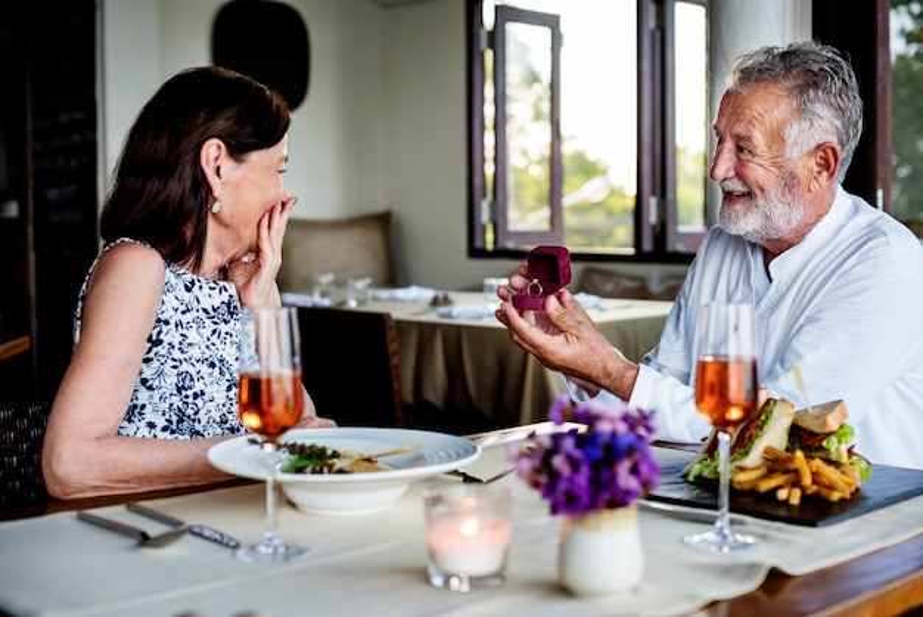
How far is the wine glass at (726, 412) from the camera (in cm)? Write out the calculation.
Edge pixels: (736, 303), (721, 553)
Real size ≈ 26.4 cm
Size in the image = √((736 - 721)² + (553 - 303)²) = 250 px
Focal length ≈ 1140 px
Depth = focal length · real size / size in the image = 1140 · 26.4 / 250 = 120.4 cm
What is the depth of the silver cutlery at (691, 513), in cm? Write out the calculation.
Edge pixels: (638, 504), (745, 524)
Real size ≈ 12.6 cm
Size in the image = √((745 - 638)² + (524 - 504)²) = 109 px
Depth = focal length · real size / size in the image = 1140 · 12.6 / 109 = 131.8 cm
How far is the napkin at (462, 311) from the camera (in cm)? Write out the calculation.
Edge pixels: (436, 311), (494, 311)
Real size ≈ 20.9 cm
Size in the image = 494 - 436 = 58 px
Depth = focal length · real size / size in the image = 1140 · 20.9 / 58 = 410.8 cm
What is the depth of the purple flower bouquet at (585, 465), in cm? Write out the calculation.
Edge pixels: (514, 463), (657, 463)
Real size ≈ 12.2 cm
Size in the image = 657 - 514 = 143 px
Depth = focal length · real size / size in the image = 1140 · 12.2 / 143 = 97.3 cm
